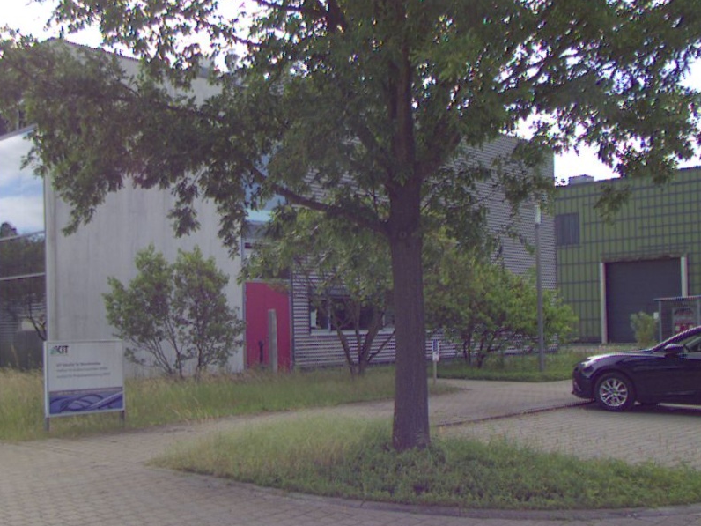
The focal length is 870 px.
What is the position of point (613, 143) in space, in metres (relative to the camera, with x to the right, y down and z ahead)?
(2.27, -1.01, 8.32)

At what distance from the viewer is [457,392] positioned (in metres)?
17.3

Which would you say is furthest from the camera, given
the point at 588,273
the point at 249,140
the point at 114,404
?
the point at 588,273

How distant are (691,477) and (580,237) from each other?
53278mm

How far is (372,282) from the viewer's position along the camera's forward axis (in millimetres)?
10224

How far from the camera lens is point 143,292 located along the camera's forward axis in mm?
18234

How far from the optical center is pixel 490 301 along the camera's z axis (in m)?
23.2

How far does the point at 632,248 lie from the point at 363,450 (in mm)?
52273

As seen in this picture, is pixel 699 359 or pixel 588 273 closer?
pixel 699 359

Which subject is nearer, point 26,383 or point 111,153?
point 111,153

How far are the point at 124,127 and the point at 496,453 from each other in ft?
15.2

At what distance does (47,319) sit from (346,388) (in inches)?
298

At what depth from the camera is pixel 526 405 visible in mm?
14597

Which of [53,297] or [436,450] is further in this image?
[53,297]

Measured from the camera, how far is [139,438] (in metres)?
10.4

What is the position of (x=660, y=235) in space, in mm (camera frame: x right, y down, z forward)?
(18312, -1470, 56779)

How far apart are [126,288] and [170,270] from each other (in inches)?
131

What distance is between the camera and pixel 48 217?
63.7 ft

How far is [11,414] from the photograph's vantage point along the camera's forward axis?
462 inches

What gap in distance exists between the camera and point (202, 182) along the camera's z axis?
8.41 meters

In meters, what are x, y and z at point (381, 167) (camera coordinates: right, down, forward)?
(0.28, -0.94, 9.27)

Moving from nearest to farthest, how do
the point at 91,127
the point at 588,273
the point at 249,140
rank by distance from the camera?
the point at 91,127
the point at 249,140
the point at 588,273

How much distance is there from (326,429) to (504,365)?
16732mm
